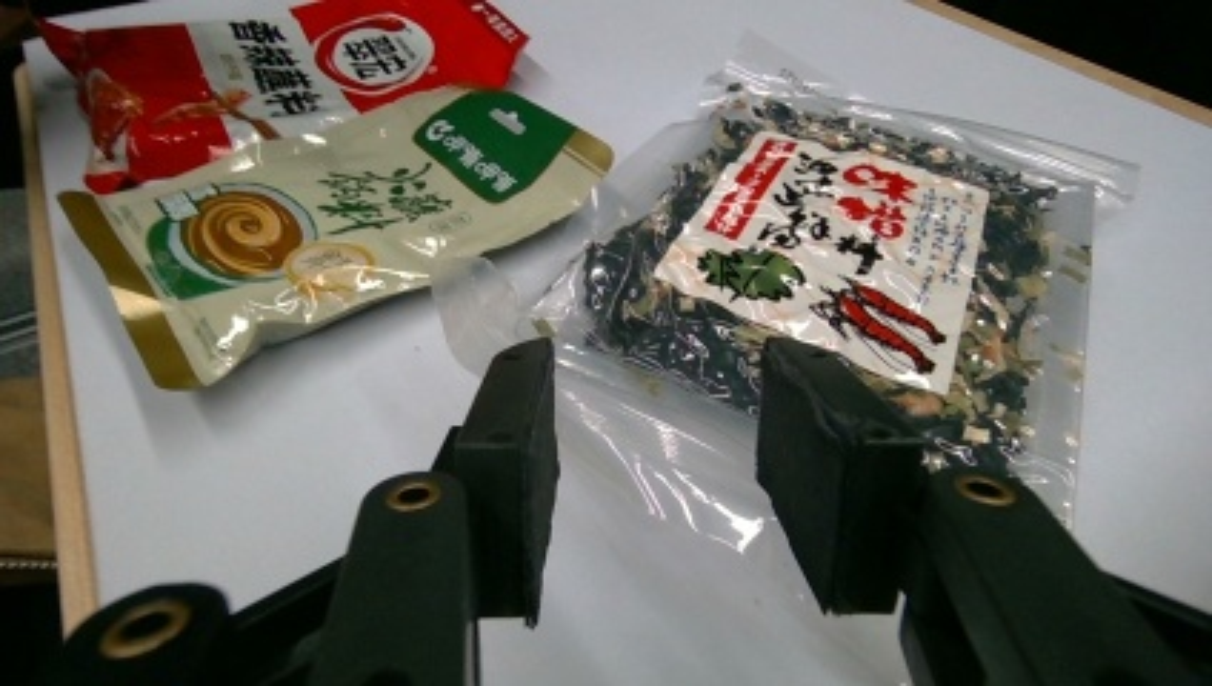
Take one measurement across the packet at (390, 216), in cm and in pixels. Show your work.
Actual span ≈ 18.0 cm
Opposite edges: (116, 294), (611, 154)
Span in the image = sqrt((611 - 116)^2 + (294 - 154)^2) = 514 px
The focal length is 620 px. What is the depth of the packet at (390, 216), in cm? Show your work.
Distance = focal length * actual span / span in the image = 620 * 18.0 / 514 = 21.7 cm
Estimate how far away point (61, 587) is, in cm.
16.1
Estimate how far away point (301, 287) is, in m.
0.212
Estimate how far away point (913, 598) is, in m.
0.071
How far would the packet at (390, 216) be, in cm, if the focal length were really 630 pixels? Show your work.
Distance = focal length * actual span / span in the image = 630 * 18.0 / 514 = 22.1 cm
